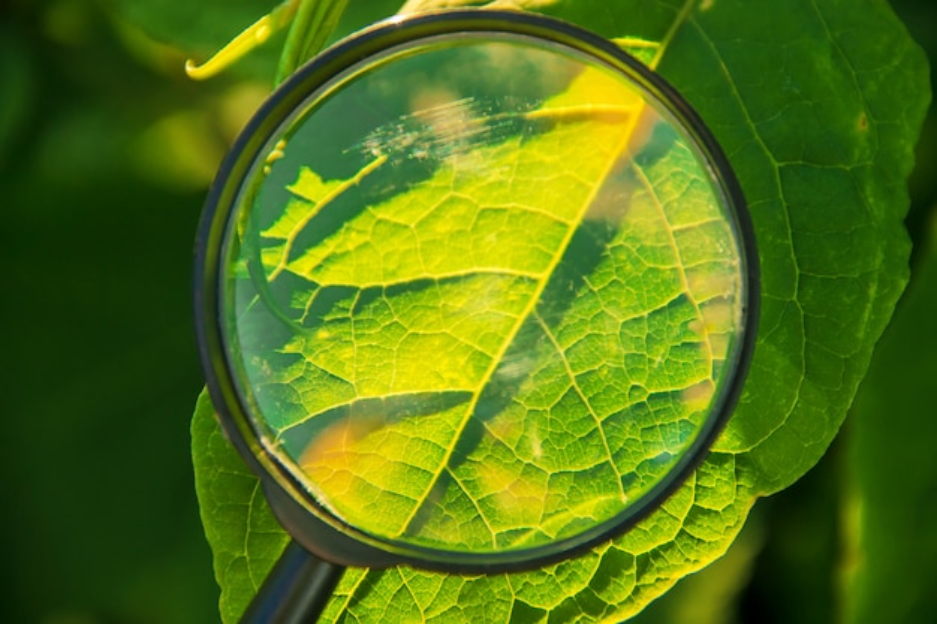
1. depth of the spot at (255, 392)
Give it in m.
0.242
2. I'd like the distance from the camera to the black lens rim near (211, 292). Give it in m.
0.233
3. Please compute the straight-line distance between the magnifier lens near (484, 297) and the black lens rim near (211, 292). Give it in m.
0.039
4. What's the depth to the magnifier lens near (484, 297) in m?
0.251
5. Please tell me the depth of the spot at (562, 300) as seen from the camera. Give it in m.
0.250
